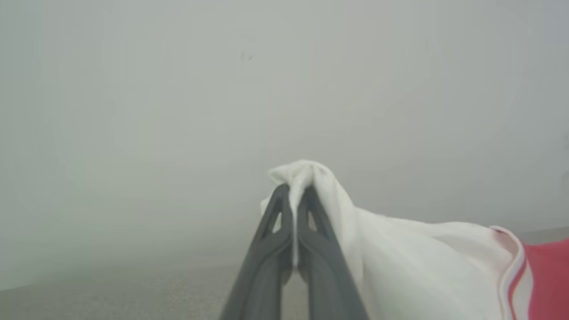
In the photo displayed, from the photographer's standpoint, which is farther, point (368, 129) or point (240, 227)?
point (240, 227)

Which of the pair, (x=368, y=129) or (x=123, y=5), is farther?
(x=368, y=129)

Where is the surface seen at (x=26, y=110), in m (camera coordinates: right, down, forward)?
(-0.403, -0.078, 0.487)

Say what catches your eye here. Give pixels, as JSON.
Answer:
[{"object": "white sleeve", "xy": [430, 279]}]

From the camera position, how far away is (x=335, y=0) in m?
0.462

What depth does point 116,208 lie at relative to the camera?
56.5 centimetres

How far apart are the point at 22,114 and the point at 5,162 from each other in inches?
3.84

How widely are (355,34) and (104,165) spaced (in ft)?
1.556

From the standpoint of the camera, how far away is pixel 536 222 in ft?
2.182

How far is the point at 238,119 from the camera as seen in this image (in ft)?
1.697

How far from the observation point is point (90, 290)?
0.354 meters

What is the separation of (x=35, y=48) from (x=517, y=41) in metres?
0.783

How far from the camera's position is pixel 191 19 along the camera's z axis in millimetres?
456

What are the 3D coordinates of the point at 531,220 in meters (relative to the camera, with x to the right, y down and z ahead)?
(0.590, 0.145, 0.663)

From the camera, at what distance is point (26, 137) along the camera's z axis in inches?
19.85

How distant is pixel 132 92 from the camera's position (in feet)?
1.603

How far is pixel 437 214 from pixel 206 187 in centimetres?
48.6

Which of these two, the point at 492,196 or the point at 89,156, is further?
the point at 492,196
